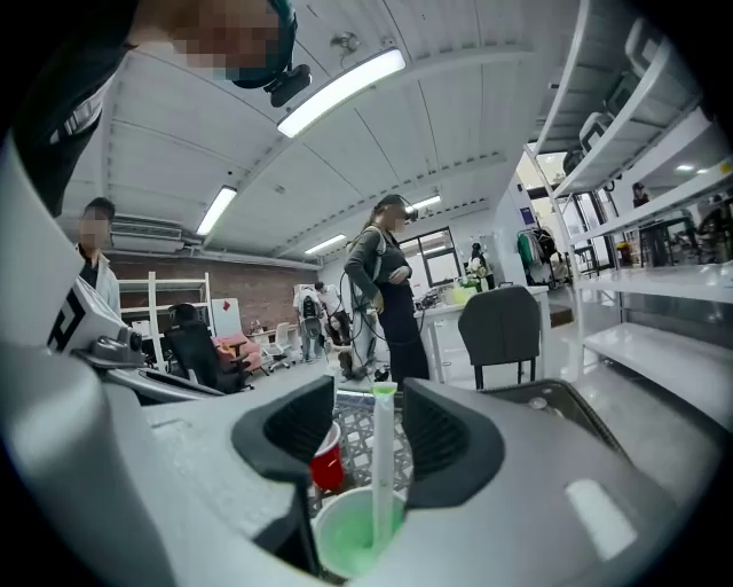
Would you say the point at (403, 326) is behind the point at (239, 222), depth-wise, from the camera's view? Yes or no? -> No.
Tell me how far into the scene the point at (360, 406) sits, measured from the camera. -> 365mm.
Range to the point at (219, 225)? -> 2203mm.
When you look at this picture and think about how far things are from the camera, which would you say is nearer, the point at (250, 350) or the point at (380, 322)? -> The point at (380, 322).
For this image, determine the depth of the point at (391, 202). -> 1020mm.
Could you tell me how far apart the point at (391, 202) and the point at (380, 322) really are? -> 770mm.
